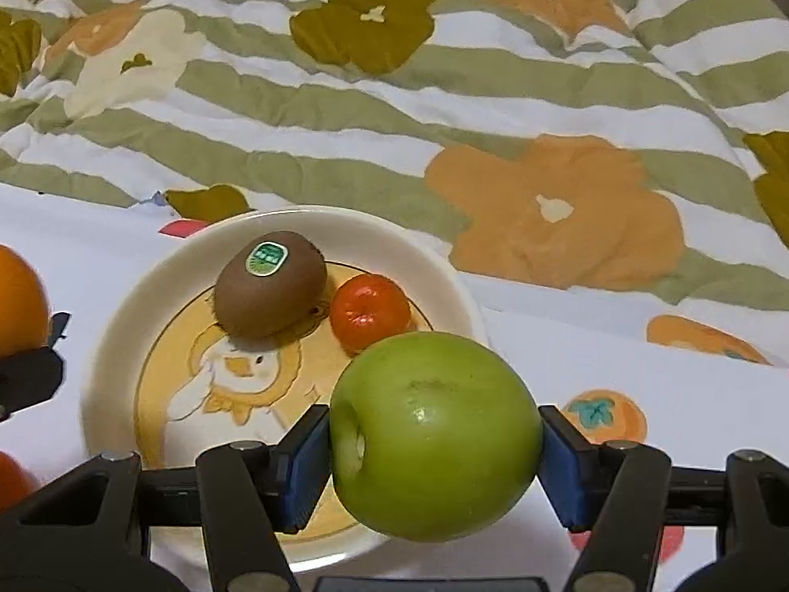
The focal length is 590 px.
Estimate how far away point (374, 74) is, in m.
0.775
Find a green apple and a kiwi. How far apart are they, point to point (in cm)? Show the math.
Green apple: pixel (435, 428), depth ≈ 11.1 cm
Kiwi: pixel (273, 282), depth ≈ 27.8 cm
Offset across the image ≈ 8.1 cm
Depth offset = 27.8 − 11.1 = 16.7 cm
Distance = √(offset across the image² + depth offset²) = √(8.1² + 16.7²) = 18.6 cm
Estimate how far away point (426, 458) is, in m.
0.110
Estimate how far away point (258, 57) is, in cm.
81.1
